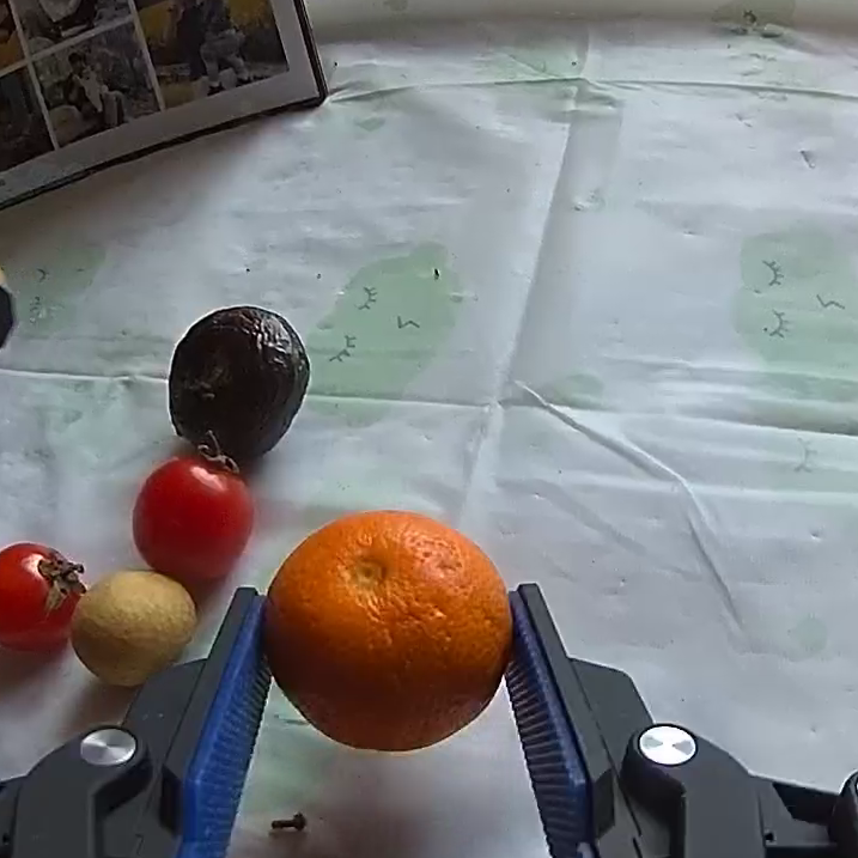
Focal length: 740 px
Query: Wider than 2 cm? I mean the large orange at (390, 625).
Result: yes
Query: What's the depth of the dark wrinkled fruit at (237, 377) in this frame? Reply in plain English.
Result: Looking through the camera, the dark wrinkled fruit at (237, 377) is about 17.8 cm away.
